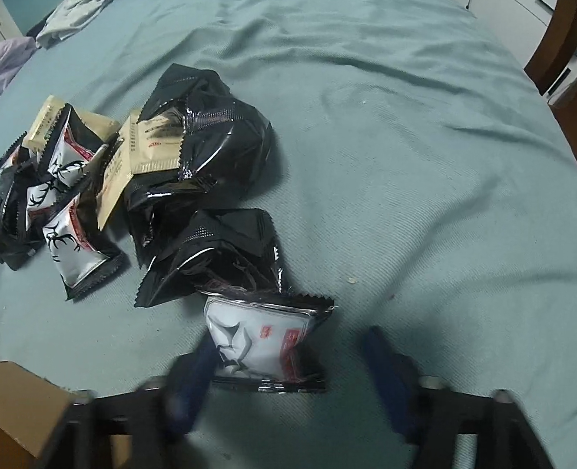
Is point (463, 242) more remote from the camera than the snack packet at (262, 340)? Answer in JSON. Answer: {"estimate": true}
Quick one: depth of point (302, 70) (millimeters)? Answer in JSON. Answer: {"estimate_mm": 174}
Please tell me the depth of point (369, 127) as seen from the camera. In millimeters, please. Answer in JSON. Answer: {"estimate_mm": 154}
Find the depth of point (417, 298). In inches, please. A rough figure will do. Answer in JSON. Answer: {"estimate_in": 5}
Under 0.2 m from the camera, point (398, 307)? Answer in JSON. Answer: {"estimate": true}
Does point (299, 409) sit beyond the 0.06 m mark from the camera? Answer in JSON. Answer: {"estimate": true}
